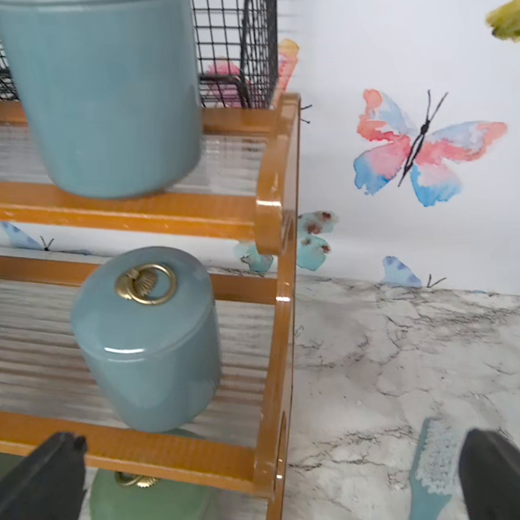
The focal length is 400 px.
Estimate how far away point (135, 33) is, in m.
0.150
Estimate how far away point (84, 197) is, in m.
0.182
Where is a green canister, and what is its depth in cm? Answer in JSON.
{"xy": [153, 517], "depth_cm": 24.3}
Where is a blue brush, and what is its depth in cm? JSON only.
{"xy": [437, 450], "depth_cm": 36.5}
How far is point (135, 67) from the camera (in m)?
0.155
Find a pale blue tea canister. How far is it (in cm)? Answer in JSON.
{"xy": [145, 325], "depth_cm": 19.5}
